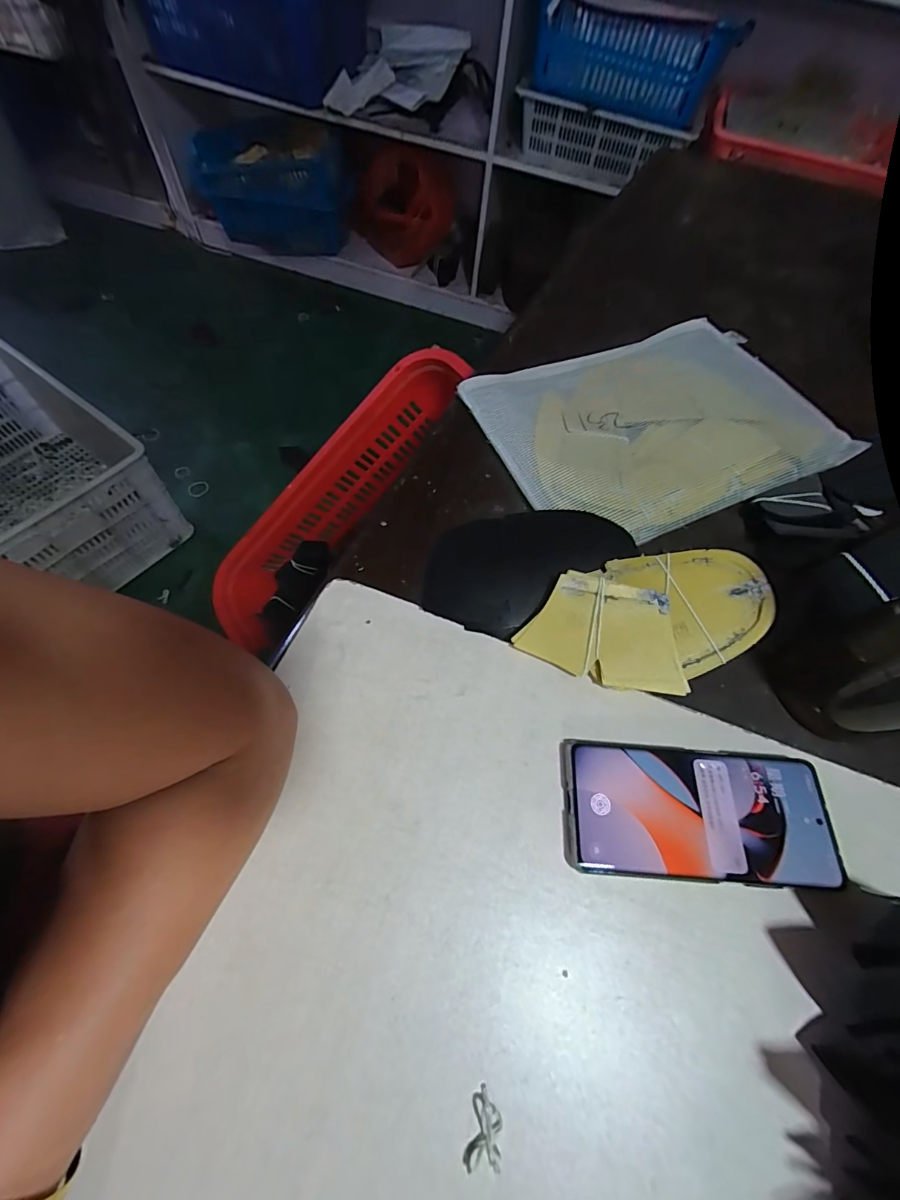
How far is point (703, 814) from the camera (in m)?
0.282
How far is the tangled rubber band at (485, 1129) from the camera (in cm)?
22.0
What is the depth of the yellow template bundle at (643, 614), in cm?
33.6
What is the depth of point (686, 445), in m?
0.423
